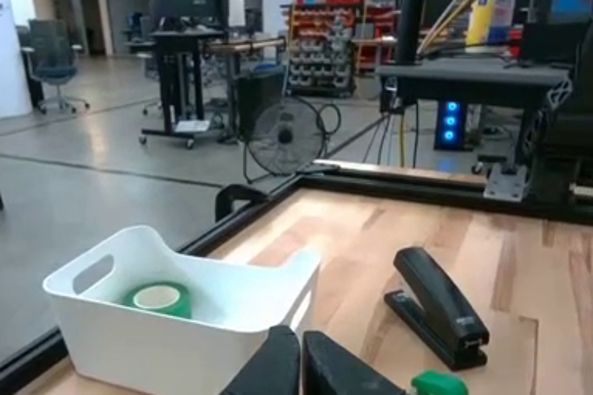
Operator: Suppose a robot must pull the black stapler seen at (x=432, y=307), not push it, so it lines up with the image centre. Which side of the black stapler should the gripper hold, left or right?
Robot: left
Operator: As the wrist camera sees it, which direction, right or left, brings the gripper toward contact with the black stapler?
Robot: right
